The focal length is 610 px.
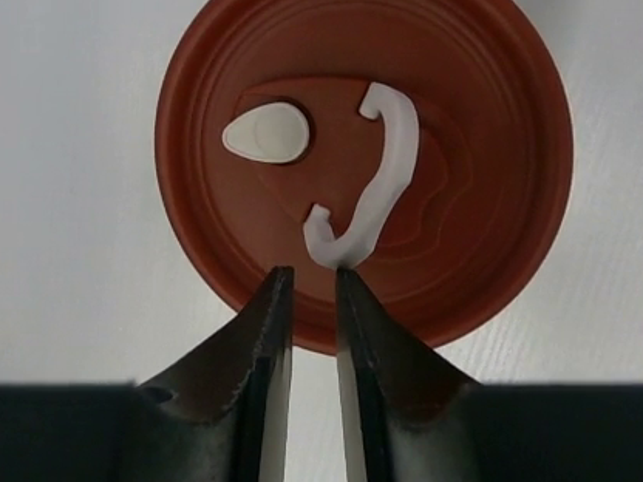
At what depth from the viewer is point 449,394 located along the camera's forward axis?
0.249 feet

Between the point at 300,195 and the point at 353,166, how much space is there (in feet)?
0.06

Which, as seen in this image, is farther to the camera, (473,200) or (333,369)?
(333,369)

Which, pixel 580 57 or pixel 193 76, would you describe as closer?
pixel 193 76

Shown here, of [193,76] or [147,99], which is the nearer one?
[193,76]

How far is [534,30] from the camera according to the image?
13.9 cm

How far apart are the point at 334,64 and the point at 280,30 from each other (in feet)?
0.06

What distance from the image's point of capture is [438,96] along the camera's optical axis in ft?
0.48

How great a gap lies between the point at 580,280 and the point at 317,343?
3.95 inches

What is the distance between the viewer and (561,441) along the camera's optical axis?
0.03 meters

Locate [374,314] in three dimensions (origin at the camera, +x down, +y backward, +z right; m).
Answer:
(0.013, -0.112, 0.010)

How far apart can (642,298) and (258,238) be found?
0.13 metres

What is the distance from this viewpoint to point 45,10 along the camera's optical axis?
239 mm

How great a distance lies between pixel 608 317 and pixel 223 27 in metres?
0.16

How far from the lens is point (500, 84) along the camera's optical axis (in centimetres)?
14.3

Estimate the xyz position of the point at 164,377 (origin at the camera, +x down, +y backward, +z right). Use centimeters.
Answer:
(1.9, -8.5, -2.2)

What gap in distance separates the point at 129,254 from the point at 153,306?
25 millimetres

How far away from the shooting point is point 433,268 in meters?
0.16

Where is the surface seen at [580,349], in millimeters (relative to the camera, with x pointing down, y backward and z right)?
(39, -219, 93)

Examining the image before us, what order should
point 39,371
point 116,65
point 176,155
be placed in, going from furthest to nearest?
1. point 39,371
2. point 116,65
3. point 176,155

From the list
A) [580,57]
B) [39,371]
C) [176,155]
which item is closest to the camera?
[176,155]

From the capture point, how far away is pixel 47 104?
9.87 inches

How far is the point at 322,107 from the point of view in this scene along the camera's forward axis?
153 millimetres
